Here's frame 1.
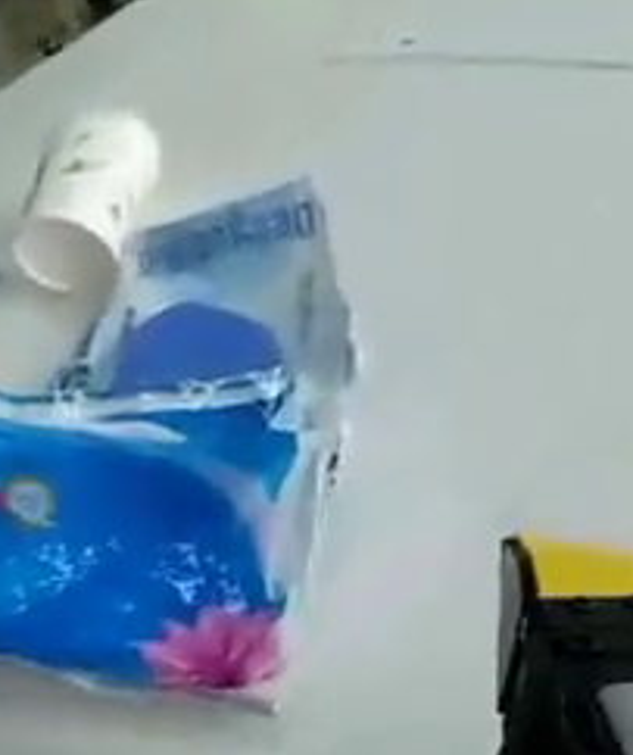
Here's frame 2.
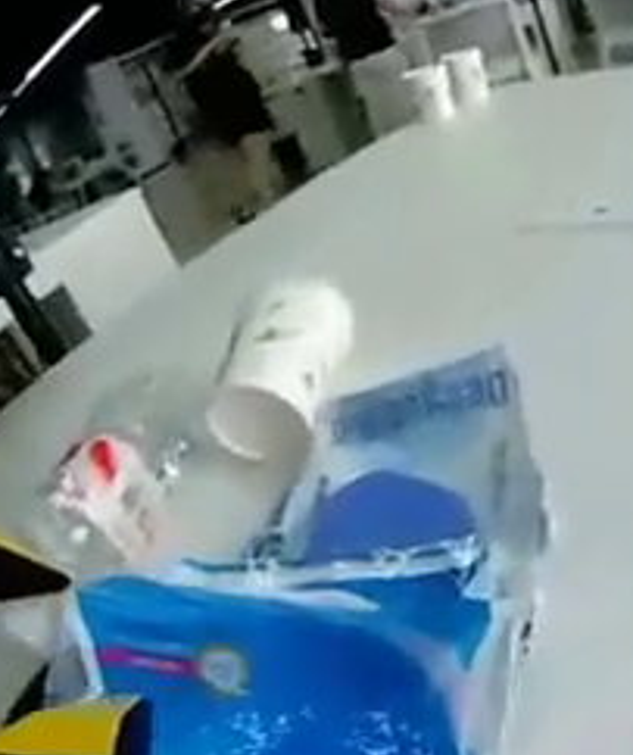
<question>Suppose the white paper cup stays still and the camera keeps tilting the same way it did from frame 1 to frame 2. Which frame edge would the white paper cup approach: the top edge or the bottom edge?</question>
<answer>the bottom edge</answer>
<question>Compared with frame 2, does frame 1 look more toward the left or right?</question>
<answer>right</answer>
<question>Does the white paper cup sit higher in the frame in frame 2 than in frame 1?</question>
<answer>no</answer>
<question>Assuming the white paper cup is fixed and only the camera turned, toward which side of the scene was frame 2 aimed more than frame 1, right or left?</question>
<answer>left</answer>
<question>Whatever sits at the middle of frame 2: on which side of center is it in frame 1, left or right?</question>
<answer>left</answer>
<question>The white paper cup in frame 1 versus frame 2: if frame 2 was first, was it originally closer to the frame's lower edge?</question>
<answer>yes</answer>
